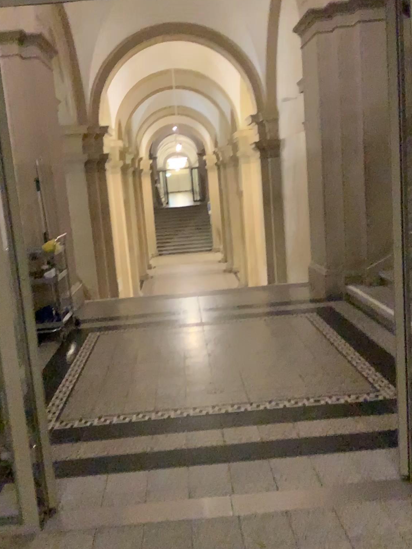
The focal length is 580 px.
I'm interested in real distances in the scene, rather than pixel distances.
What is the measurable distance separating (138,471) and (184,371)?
1459mm

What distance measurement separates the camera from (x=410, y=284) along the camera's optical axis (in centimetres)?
244

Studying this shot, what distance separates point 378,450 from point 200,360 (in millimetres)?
1847

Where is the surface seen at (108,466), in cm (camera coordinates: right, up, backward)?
(-50, -99, -296)

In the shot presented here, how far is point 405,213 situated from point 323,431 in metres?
1.35

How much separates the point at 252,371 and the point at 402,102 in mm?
2400

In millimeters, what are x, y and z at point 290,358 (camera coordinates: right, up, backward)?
(651, -641, -4438)

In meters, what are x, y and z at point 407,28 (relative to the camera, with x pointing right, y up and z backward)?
(0.78, 0.95, -2.23)

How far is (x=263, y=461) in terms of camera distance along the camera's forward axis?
290 cm

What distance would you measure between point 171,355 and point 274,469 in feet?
6.60

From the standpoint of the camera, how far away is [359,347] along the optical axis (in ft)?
15.0

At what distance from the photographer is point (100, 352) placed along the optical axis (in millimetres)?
4910

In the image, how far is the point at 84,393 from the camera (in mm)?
4004

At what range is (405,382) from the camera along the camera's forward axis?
2.60 m

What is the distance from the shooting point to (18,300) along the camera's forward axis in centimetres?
241

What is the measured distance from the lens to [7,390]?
237 cm

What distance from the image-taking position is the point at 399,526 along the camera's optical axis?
231cm
